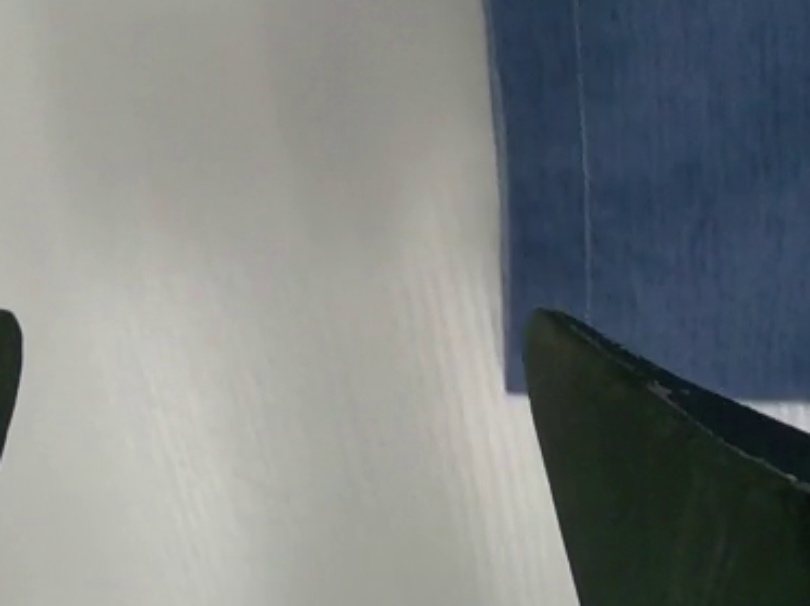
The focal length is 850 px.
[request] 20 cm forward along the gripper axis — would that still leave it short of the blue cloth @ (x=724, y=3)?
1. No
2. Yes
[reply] 1.
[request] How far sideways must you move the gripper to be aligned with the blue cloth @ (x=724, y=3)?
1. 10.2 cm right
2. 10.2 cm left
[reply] 1.
